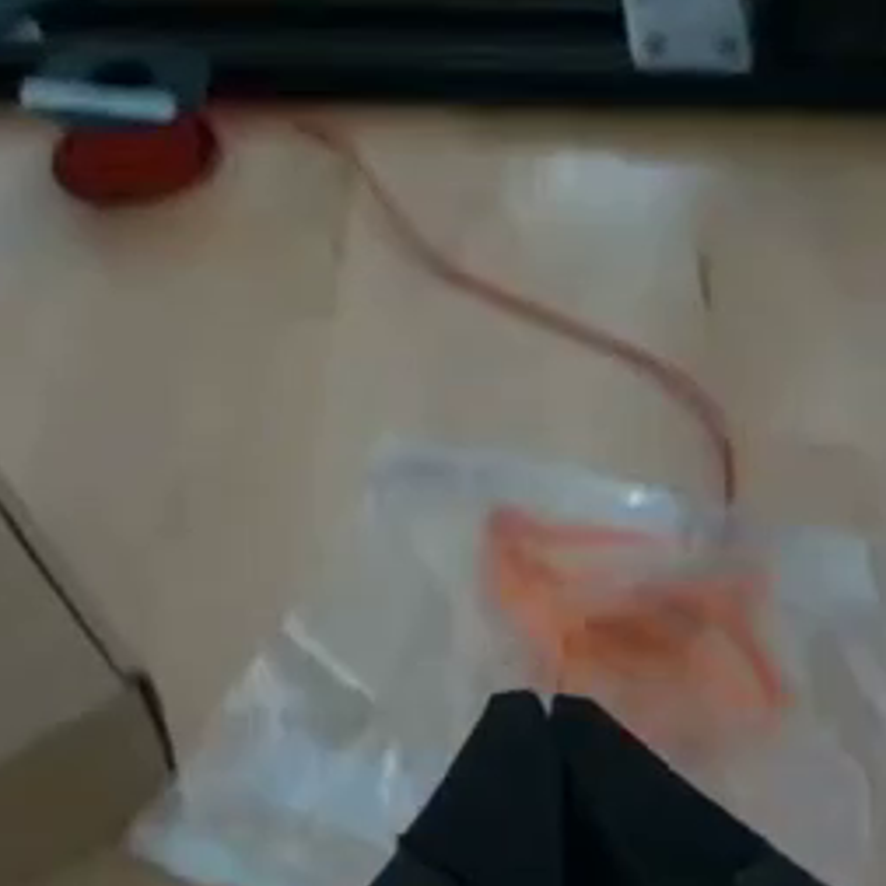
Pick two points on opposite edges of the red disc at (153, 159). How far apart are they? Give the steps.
Real span ~ 6.1 cm
Opposite edges: (54, 174), (213, 150)
Span in pixels = sqrt((213 - 54)**2 + (174 - 150)**2) = 161 px
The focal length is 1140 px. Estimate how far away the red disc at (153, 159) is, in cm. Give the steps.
Depth = focal length * real span / span in pixels = 1140 * 6.1 / 161 = 43.2 cm
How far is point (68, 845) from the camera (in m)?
0.258
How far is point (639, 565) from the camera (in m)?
0.321
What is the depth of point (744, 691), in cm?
29.4
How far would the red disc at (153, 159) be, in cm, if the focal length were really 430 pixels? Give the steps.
Depth = focal length * real span / span in pixels = 430 * 6.1 / 161 = 16.3 cm
